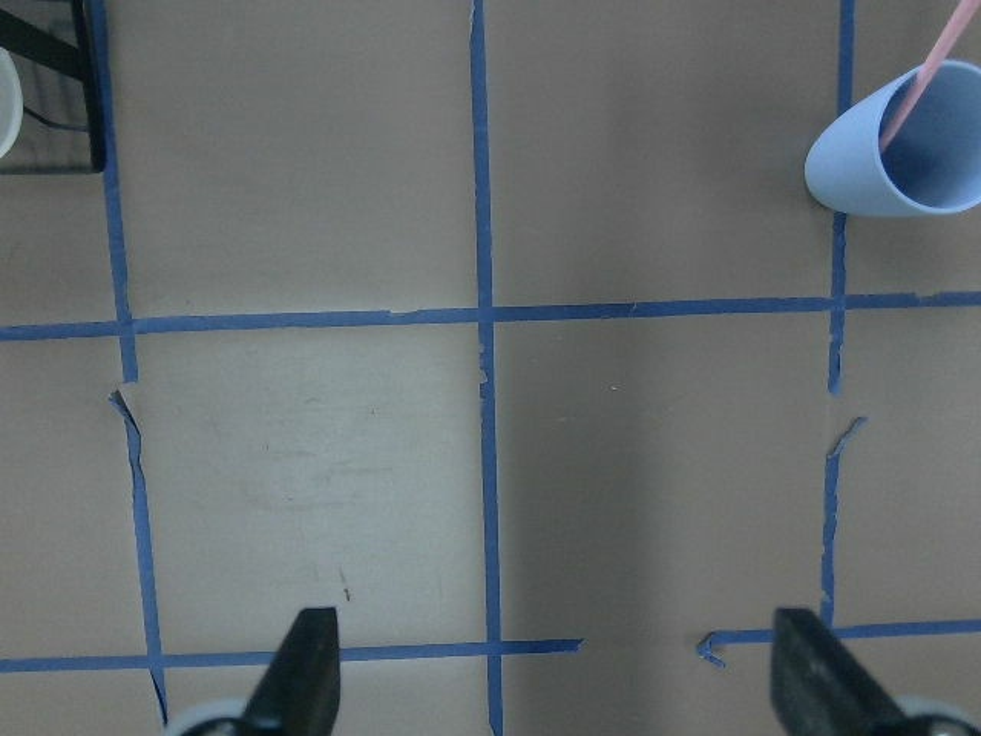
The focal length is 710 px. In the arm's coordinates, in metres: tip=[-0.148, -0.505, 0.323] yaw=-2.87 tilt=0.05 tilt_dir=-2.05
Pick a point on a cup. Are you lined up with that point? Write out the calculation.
Cup: at (928, 172)
Spot straight below the gripper: (500, 418)
Error right in the picture ~ 0.265 m
Error up in the picture ~ 0.153 m
Picture right, in the arm's axes = (cos(yaw), sin(yaw)) = (cos(-2.87), sin(-2.87)) = (-0.963, -0.268)
Picture up, in the arm's axes = (-sin(yaw), cos(yaw)) = (0.268, -0.963)
Move = error right * picture right + error up * picture up = 0.265 * (-0.963, -0.268) + 0.153 * (0.268, -0.963) = (-0.214, -0.218) m
Goal = tip + move = (-0.148, -0.505) + (-0.214, -0.218) = (-0.362, -0.723) m
Length of the move = sqrt((-0.214)**2 + (-0.218)**2) = 0.305 m
Lined up (within 0.02 m)? 0.305 >= 0.02, so no
